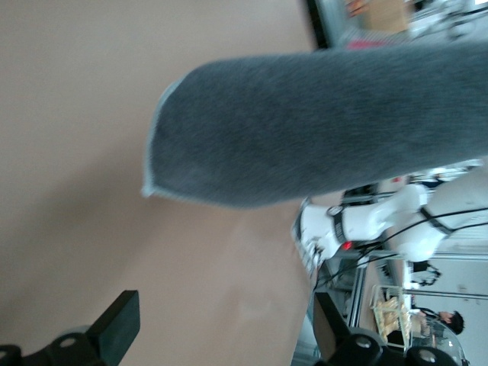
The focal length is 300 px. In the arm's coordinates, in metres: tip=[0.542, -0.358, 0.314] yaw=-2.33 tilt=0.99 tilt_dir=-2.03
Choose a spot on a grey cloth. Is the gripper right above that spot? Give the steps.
Grey cloth: at (267, 130)
Going straight down, the gripper lands at: (11, 268)
Error right in the image ~ 0.025 m
Error up in the image ~ 0.103 m
Image right, in the arm's axes = (cos(yaw), sin(yaw)) = (cos(-2.33), sin(-2.33)) = (-0.688, -0.725)
Image up, in the arm's axes = (-sin(yaw), cos(yaw)) = (0.725, -0.688)
Move = error right * image right + error up * image up = 0.025 * (-0.688, -0.725) + 0.103 * (0.725, -0.688) = (0.057, -0.089) m
Target = tip + move = (0.542, -0.358) + (0.057, -0.089) = (0.599, -0.447) m
Length of the move = sqrt(0.057**2 + (-0.089)**2) = 0.106 m
Lined up (within 0.02 m)? 0.106 >= 0.02, so no
